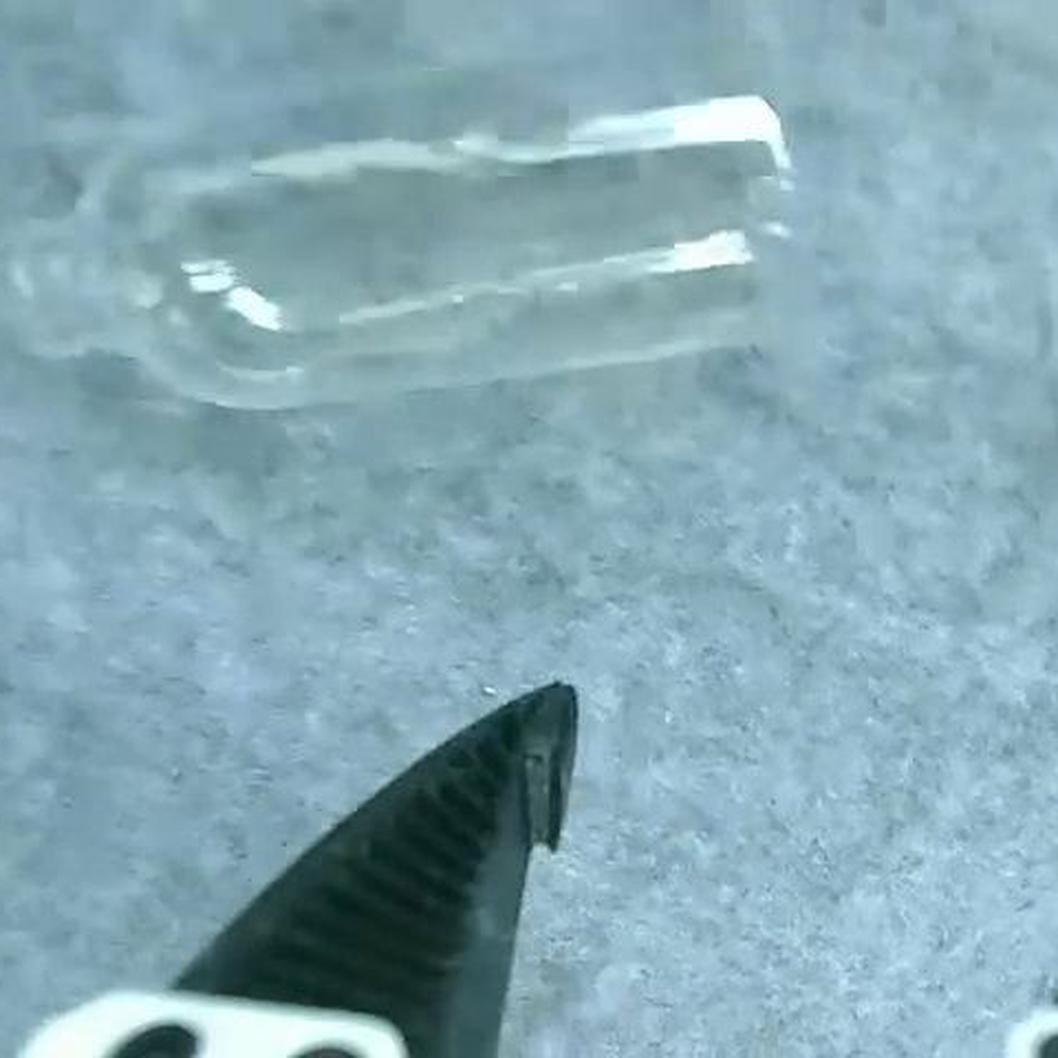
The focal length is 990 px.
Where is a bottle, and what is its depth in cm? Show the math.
Position in the image: (333, 241)
Edges: (363, 76), (405, 388)
Size in the image = sqrt((405 - 363)^2 + (388 - 76)^2) = 315 px
Real size ≈ 4.8 cm
Distance = focal length * real size / size in the image = 990 * 4.8 / 315 = 15.1 cm
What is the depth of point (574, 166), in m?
0.158
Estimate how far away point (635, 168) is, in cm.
15.8
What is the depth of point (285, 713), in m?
0.178
